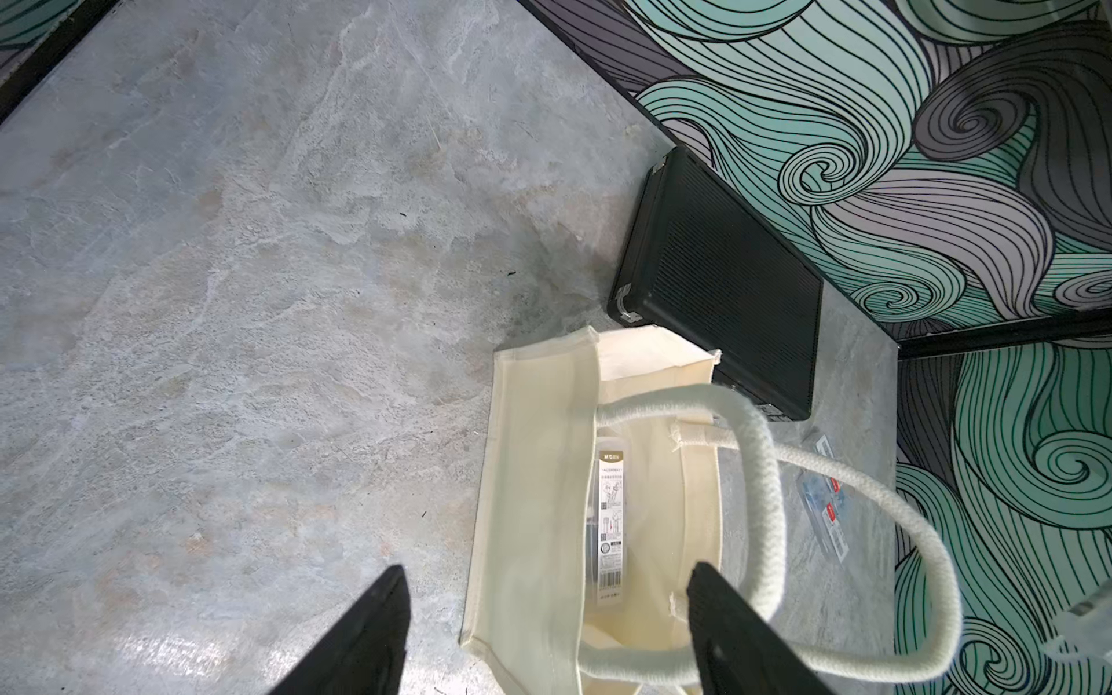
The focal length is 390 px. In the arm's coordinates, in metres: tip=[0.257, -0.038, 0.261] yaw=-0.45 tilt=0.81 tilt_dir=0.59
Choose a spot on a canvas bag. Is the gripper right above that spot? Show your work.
Canvas bag: at (581, 372)
Where the gripper would land: (400, 480)
Offset right in the image ≈ 0.087 m
Offset up in the image ≈ 0.070 m
Image right, in the arm's axes = (cos(yaw), sin(yaw)) = (cos(-0.45), sin(-0.45)) = (0.900, -0.435)
Image up, in the arm's axes = (-sin(yaw), cos(yaw)) = (0.435, 0.900)
Move = offset right · image right + offset up · image up = 0.087 · (0.900, -0.435) + 0.070 · (0.435, 0.900) = (0.109, 0.025) m
Target = tip + move = (0.257, -0.038) + (0.109, 0.025) = (0.366, -0.013) m
Length of the move = √(0.109² + 0.025²) = 0.112 m
Lined up (within 0.02 m)? 0.112 ≥ 0.02, so no
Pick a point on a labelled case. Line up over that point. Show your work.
Labelled case: at (712, 278)
Where the gripper would land: (400, 480)
Offset right in the image ≈ 0.323 m
Offset up in the image ≈ 0.201 m
Image right, in the arm's axes = (cos(yaw), sin(yaw)) = (cos(-0.45), sin(-0.45)) = (0.900, -0.435)
Image up, in the arm's axes = (-sin(yaw), cos(yaw)) = (0.435, 0.900)
Move = offset right · image right + offset up · image up = 0.323 · (0.900, -0.435) + 0.201 · (0.435, 0.900) = (0.378, 0.040) m
Target = tip + move = (0.257, -0.038) + (0.378, 0.040) = (0.635, 0.002) m
Length of the move = √(0.378² + 0.040²) = 0.380 m
Already lined up (within 0.02 m)? 0.380 ≥ 0.02, so no
